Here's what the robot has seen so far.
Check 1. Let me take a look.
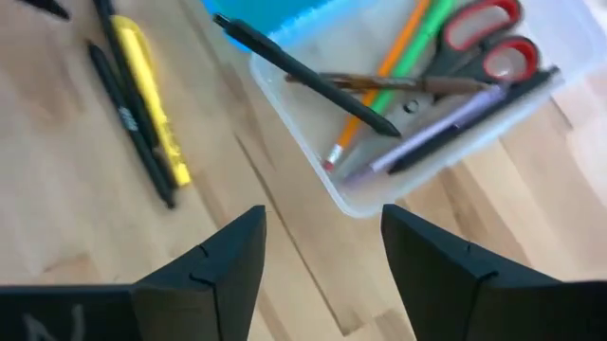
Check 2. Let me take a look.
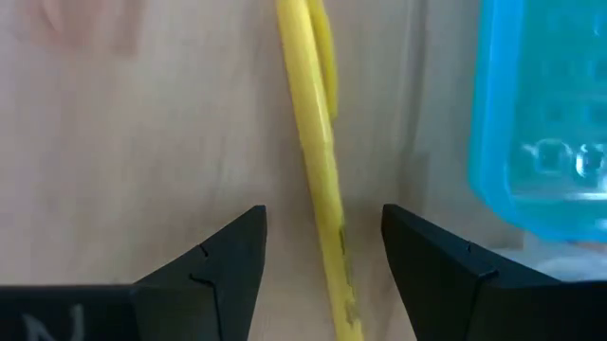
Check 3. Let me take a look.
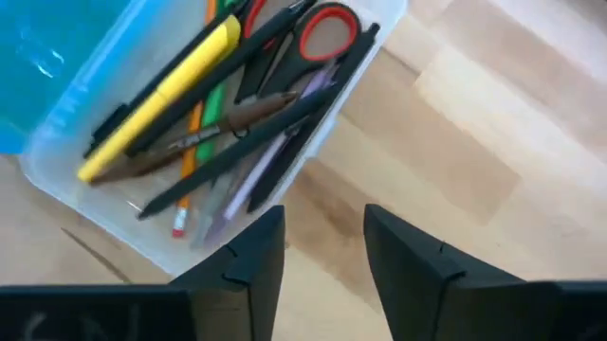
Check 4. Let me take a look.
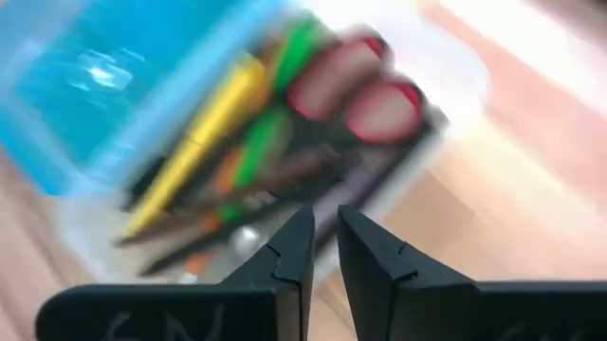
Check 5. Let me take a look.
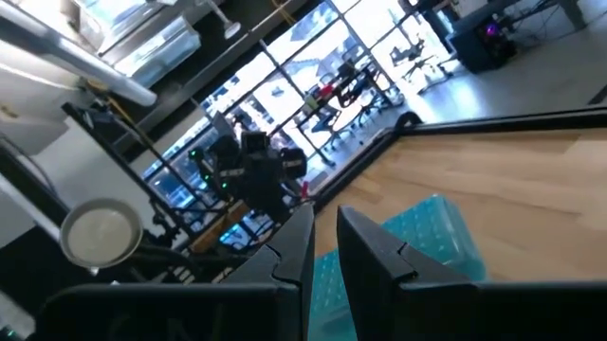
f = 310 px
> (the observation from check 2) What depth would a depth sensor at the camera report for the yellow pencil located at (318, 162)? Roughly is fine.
approximately 10 cm
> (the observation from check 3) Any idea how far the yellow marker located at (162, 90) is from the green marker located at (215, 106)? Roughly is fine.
approximately 3 cm
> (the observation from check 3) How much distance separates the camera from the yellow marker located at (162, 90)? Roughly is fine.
approximately 18 cm
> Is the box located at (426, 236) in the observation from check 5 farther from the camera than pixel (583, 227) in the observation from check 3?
yes
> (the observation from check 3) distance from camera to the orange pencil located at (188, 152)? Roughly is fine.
approximately 19 cm
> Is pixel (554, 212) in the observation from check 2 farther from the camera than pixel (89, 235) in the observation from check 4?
no
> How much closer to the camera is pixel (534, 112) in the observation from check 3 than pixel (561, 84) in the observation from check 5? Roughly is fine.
172 cm
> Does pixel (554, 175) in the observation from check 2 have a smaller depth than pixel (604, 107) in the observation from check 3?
yes
